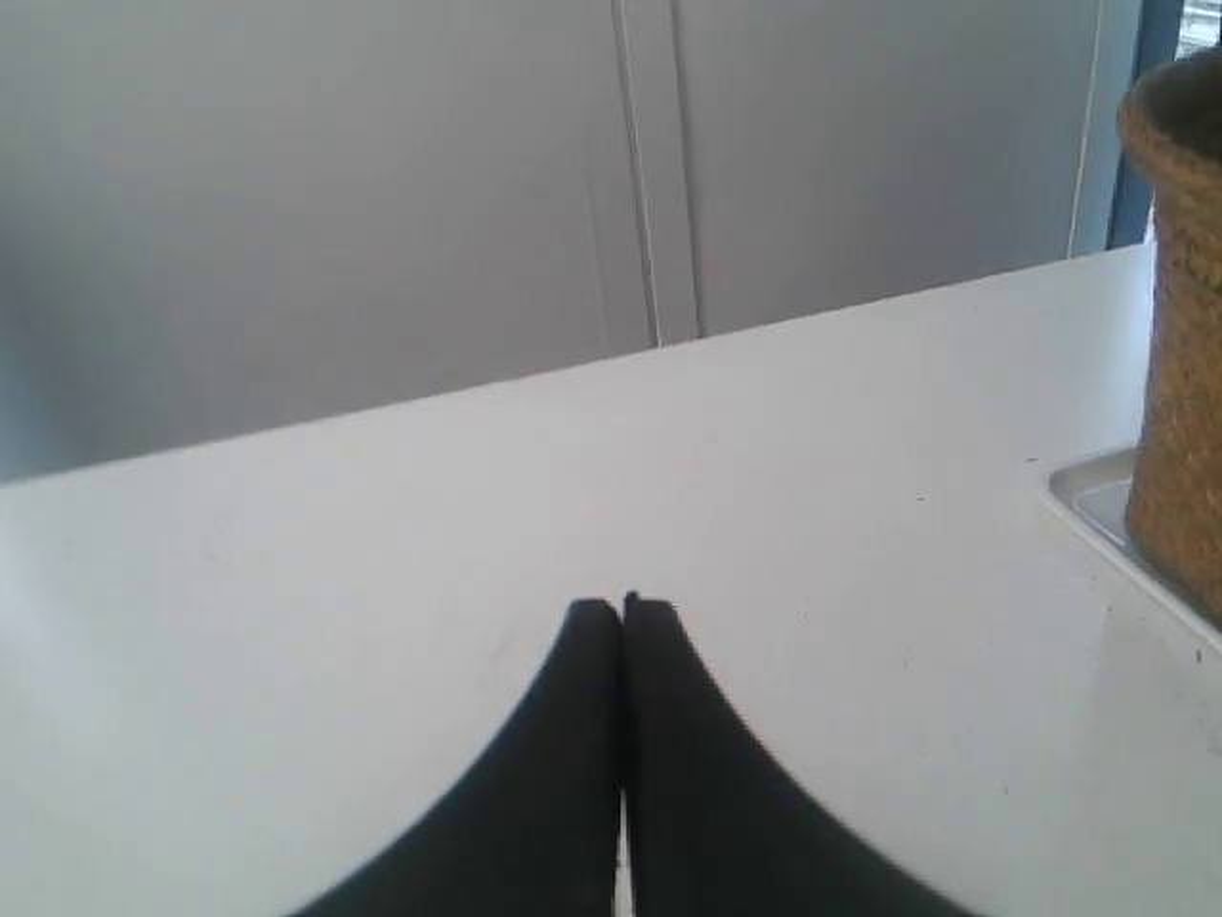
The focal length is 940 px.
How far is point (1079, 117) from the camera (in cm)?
114.9
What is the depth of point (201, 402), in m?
1.13
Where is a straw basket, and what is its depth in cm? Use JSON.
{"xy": [1173, 109], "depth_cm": 40.7}
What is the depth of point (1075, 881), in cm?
35.5
